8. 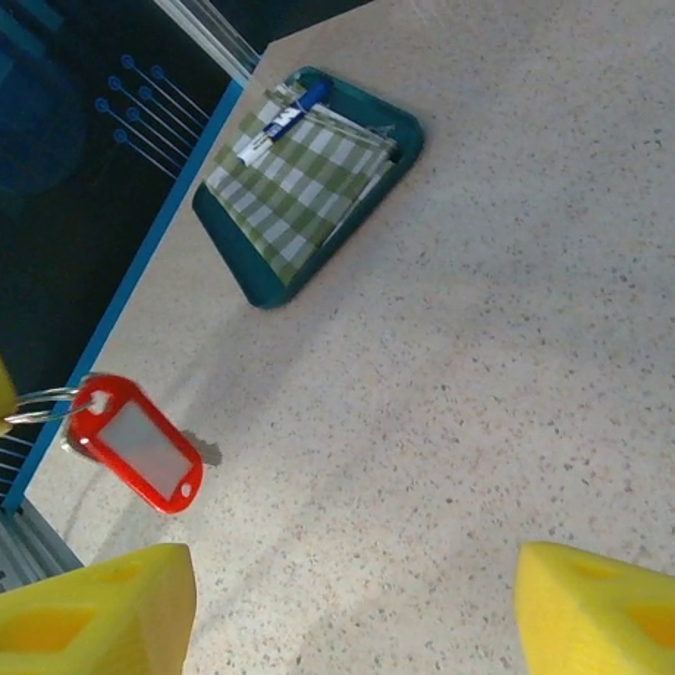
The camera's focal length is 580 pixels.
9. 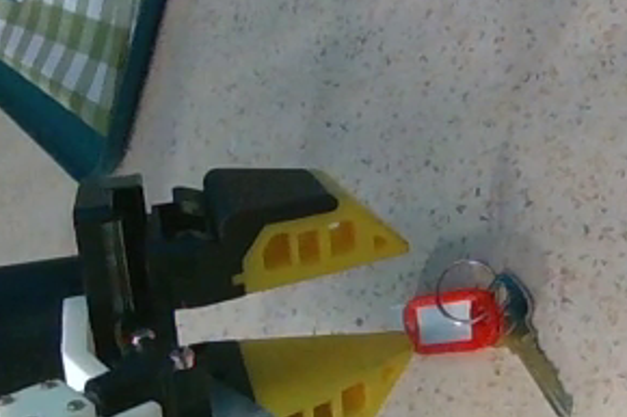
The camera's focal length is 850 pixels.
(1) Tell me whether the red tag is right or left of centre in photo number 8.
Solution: Left.
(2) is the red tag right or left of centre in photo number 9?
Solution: Right.
